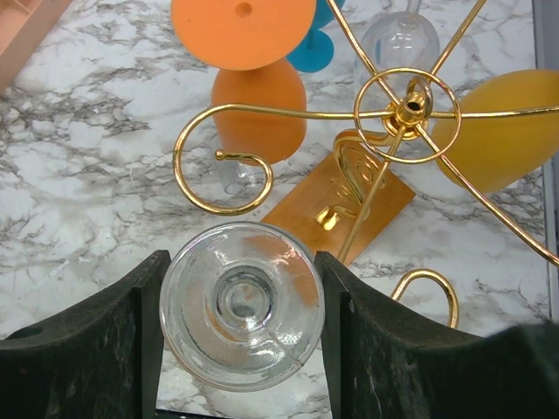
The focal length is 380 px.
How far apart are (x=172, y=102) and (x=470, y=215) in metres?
0.450

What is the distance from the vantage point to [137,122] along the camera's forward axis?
1.811 feet

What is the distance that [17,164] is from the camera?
538 mm

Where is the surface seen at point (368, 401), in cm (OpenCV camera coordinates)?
(1.8, 3.9, 7.7)

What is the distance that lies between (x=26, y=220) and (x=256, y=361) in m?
0.535

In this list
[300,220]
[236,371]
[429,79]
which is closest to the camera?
[236,371]

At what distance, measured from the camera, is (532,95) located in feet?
0.852

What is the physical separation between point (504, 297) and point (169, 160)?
48.6 cm

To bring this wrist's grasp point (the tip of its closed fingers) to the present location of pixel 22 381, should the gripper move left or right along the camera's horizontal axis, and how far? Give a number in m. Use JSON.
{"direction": "left", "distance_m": 0.022}

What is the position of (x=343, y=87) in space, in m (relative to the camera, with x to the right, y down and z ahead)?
(0.094, -0.179, 0.564)

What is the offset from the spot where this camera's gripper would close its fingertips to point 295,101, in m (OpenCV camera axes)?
(0.025, -0.099, 0.131)

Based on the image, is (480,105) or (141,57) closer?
(480,105)

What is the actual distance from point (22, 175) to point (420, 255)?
575 millimetres

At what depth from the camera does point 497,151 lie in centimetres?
28.4

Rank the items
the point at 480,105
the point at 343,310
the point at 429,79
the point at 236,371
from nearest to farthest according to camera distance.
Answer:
the point at 343,310, the point at 236,371, the point at 429,79, the point at 480,105

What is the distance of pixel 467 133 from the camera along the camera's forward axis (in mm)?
283

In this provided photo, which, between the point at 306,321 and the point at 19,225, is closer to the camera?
the point at 306,321

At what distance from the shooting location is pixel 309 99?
56.0cm

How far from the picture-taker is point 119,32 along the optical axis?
0.587 metres

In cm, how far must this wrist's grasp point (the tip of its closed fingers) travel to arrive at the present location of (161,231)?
39.8

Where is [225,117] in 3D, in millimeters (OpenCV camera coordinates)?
(-42, -72, 294)

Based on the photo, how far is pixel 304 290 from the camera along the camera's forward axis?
0.128 meters

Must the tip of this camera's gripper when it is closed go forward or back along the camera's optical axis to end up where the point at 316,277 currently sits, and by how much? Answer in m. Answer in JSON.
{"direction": "back", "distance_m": 0.019}

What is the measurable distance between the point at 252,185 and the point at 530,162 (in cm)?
32.7

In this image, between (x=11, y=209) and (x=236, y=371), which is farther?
(x=11, y=209)

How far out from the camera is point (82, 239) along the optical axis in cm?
51.4

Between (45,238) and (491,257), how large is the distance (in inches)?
23.90
